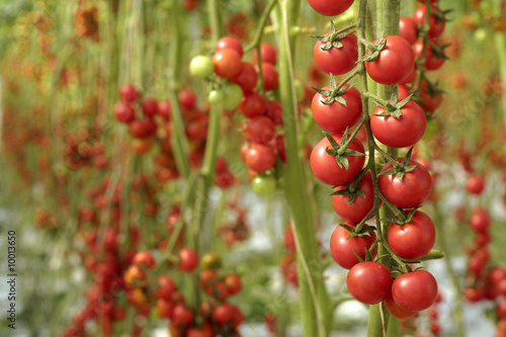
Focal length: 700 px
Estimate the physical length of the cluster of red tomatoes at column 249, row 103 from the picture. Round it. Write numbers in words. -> Thirteen centimetres
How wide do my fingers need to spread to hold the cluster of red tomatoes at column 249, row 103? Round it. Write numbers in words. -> Eight centimetres
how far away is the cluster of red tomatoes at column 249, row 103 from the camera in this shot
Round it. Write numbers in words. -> Fifty-nine centimetres
